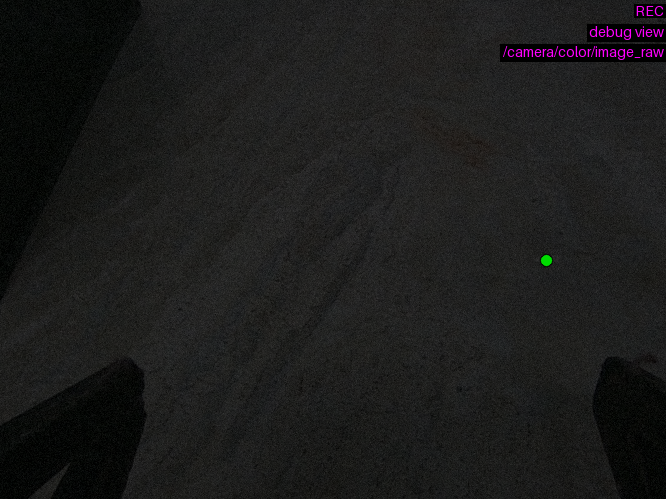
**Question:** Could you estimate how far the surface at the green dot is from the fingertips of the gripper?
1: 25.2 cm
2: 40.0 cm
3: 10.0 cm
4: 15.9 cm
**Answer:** 3

